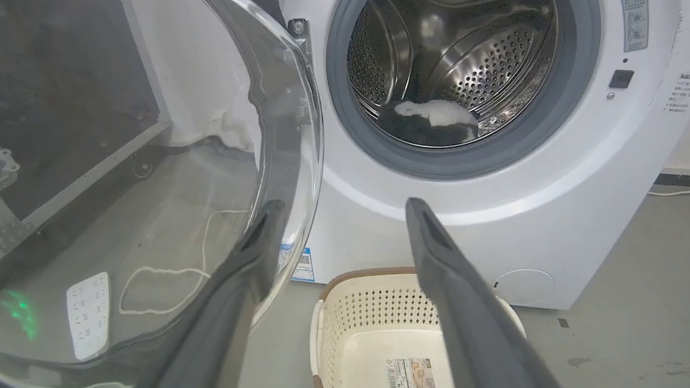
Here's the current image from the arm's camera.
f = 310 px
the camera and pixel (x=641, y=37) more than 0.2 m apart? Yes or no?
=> Yes.
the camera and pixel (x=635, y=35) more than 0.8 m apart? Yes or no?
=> No.
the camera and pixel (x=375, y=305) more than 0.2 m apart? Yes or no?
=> Yes.
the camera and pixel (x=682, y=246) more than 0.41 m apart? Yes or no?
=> Yes.
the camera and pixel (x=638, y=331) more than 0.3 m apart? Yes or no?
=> Yes.
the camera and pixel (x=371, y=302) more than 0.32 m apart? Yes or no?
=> Yes.
